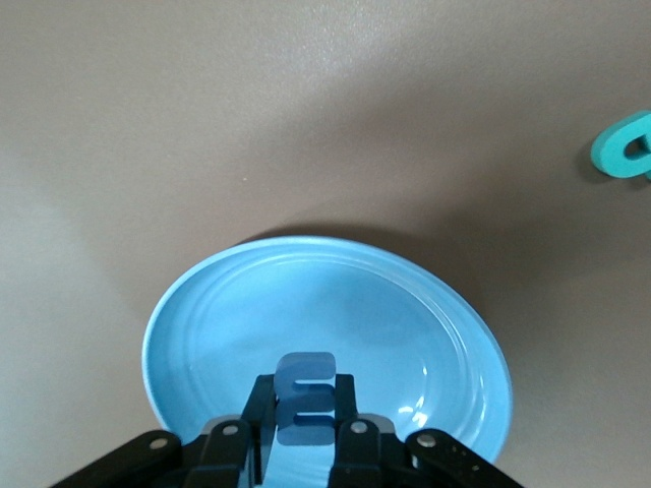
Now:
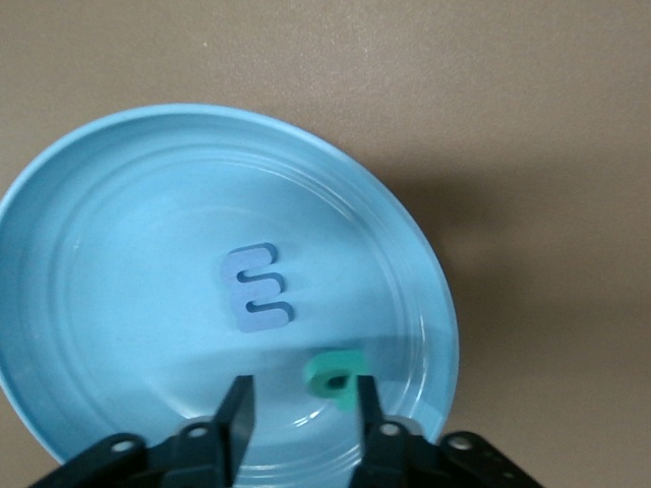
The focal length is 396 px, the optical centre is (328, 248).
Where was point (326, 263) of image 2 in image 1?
[384, 315]
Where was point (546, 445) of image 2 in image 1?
[615, 410]
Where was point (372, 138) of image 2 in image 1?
[394, 212]
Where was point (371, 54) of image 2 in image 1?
[375, 151]
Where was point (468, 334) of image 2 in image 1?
[518, 338]
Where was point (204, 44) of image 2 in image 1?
[245, 179]
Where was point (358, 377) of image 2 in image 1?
on the gripper
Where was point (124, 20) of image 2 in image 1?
[184, 180]
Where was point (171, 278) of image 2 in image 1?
[271, 349]
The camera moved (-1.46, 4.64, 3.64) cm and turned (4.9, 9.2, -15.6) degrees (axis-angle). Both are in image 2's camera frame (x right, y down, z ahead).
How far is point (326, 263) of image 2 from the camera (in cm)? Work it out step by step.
Same point in image 1: (384, 315)
Lens distortion: small
Without the rotation = (384, 315) rotated by (-4.9, -9.2, 15.6) degrees = (296, 354)
Parallax in y = 354 − 263 = 91 px
Pixels from centre = 354 − 248 = 106 px
Depth = (focal length × move down − pixels from centre × move ahead) / parallax = (396 × 4.64 − 106 × 3.64) / 91 = (1837.44 − 385.84) / 91 = 1451.6 / 91 = 16.0 cm
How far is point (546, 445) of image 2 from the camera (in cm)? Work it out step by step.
Same point in image 1: (615, 410)
Lens distortion: small
Without the rotation = (615, 410) rotated by (-4.9, -9.2, 15.6) degrees = (484, 495)
Parallax in x = 484 − 546 = -62 px
Pixels from centre = 484 − 328 = 156 px
Depth = (focal length × move right − pixels from centre × move ahead) / parallax = (396 × (-1.46) − 156 × 3.64) / (-62) = (-578.16 − 567.84) / (-62) = -1146 / (-62) = 18.5 cm
